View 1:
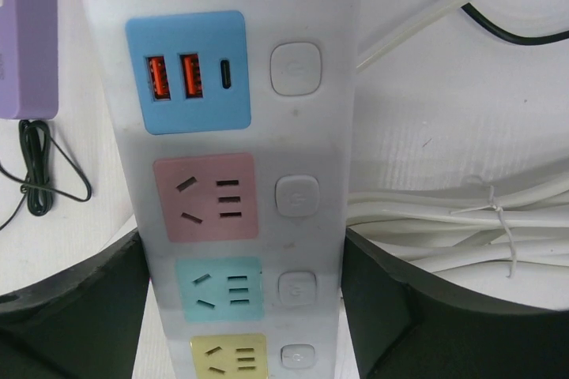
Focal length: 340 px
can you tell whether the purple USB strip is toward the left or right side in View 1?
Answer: Left.
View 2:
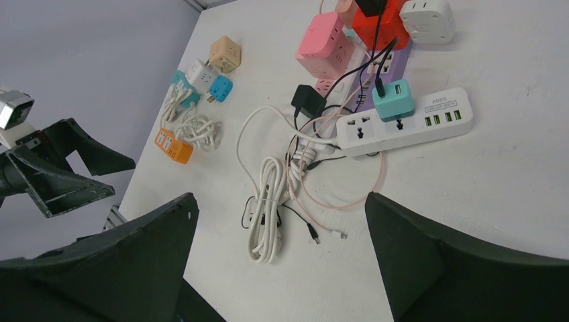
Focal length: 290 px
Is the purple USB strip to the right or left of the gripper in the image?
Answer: Right.
